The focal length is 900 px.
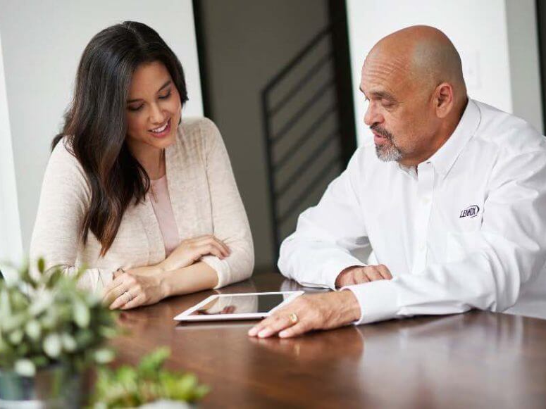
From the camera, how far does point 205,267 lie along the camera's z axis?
84.8 inches

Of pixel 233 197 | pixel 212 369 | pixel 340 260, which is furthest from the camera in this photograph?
pixel 233 197

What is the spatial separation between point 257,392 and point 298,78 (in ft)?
9.66

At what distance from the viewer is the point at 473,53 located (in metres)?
3.59

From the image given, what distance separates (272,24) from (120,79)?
1849 millimetres

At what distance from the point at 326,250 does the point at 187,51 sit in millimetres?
1580

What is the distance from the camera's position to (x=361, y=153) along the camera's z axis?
2.33 metres

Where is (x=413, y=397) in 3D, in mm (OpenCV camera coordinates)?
(178, 245, 1126)

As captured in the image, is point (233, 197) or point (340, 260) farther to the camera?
point (233, 197)

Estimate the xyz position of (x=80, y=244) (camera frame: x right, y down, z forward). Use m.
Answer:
(-0.48, 0.10, 2.26)

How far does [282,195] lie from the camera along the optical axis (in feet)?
13.2

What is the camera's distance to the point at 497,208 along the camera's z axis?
182 cm

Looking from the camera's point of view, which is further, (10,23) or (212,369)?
(10,23)

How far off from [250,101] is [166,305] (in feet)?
6.70

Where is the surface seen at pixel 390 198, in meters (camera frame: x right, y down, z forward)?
(0.29, -0.01, 2.21)

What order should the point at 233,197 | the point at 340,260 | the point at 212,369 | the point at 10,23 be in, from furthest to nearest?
the point at 10,23 > the point at 233,197 > the point at 340,260 > the point at 212,369

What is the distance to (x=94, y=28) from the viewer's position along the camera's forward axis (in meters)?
3.25

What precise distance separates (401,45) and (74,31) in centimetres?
156

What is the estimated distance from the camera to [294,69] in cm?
403

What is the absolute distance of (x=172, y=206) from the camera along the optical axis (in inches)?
94.1

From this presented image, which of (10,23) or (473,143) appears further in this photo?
(10,23)

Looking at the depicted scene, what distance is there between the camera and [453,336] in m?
1.43

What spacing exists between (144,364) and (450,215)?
1361 mm
